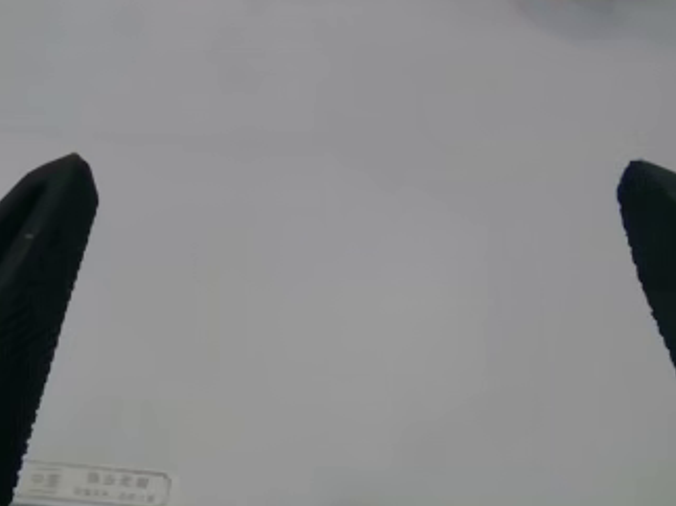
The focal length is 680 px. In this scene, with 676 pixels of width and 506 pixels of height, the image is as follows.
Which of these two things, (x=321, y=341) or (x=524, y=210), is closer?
(x=321, y=341)

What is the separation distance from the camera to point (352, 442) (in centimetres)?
24.3

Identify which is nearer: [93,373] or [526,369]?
[93,373]

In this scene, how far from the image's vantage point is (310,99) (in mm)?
375

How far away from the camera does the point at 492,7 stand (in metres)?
0.470

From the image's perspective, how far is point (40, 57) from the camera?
37.4 cm

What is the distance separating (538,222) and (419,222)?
0.192ft

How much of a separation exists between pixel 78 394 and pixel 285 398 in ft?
0.242

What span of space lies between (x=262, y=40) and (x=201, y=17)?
46 millimetres

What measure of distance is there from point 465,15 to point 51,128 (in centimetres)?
28.2

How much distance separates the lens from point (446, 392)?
0.261 m

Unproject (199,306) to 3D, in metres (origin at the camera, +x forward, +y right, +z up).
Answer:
(0.273, -0.056, -0.021)

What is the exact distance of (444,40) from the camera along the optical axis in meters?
0.433

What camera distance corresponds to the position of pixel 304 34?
1.382ft

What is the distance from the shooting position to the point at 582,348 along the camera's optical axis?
28.2 centimetres

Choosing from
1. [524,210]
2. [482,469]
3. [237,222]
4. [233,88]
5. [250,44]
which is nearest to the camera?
[482,469]

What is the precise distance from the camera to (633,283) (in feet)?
1.012

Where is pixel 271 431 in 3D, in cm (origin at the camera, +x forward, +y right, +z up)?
(24.1, -2.4, -6.2)

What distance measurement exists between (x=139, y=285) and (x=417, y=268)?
118 mm

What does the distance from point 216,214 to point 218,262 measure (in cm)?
2.9

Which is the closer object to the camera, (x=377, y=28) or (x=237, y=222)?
(x=237, y=222)

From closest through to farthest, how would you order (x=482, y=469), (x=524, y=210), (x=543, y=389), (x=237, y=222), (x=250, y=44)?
(x=482, y=469), (x=543, y=389), (x=237, y=222), (x=524, y=210), (x=250, y=44)

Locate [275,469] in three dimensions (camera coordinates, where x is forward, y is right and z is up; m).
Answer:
(0.233, -0.021, -0.073)
